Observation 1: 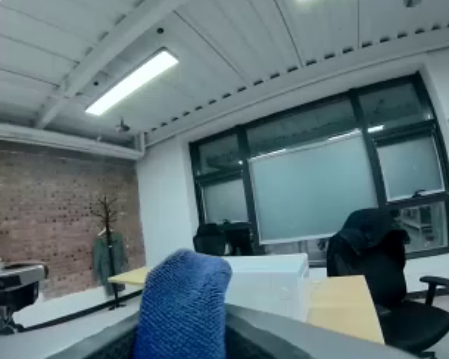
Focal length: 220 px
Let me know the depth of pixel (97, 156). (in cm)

337

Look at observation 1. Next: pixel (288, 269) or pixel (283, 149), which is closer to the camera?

pixel (288, 269)

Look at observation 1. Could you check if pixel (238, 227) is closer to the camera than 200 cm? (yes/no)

no

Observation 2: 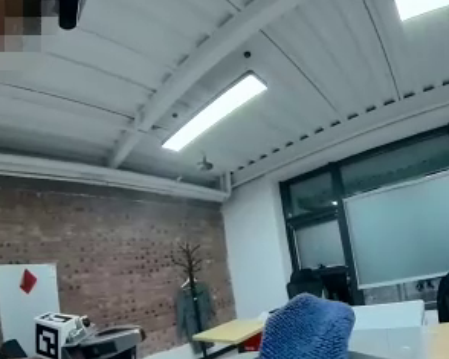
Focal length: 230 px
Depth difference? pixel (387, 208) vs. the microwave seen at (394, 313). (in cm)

192

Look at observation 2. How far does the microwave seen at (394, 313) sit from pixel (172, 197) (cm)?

346

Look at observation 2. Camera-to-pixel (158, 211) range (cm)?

346

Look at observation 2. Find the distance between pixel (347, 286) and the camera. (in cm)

258

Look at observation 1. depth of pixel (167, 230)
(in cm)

365

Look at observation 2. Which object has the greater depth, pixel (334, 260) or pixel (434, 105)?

pixel (334, 260)

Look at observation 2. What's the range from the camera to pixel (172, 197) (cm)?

370

